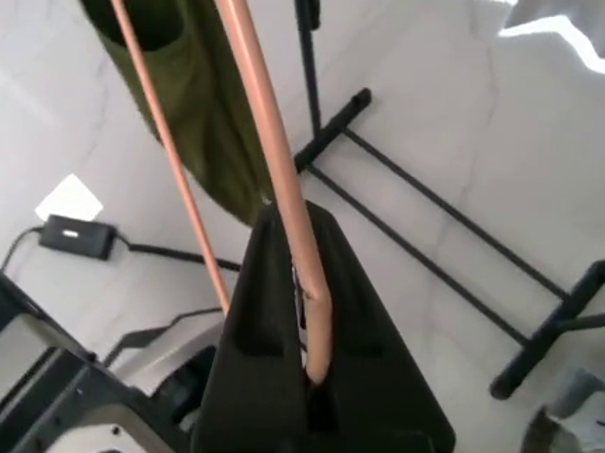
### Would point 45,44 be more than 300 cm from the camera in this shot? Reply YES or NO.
NO

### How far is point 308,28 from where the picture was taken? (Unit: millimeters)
805 mm

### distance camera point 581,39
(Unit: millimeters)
1236 mm

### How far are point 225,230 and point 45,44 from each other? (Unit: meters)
0.96 m

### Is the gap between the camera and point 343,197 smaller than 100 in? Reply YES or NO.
YES

